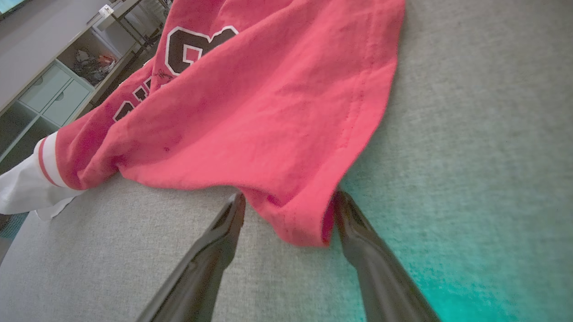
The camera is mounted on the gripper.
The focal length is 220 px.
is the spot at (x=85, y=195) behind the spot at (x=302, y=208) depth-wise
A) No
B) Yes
B
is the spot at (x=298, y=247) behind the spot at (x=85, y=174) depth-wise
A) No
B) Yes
A
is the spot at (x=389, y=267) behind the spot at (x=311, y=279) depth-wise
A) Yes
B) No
B
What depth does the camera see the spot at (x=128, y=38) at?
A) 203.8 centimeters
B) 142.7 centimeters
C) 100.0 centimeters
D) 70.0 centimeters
A
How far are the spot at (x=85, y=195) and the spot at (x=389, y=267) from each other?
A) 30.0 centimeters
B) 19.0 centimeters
A
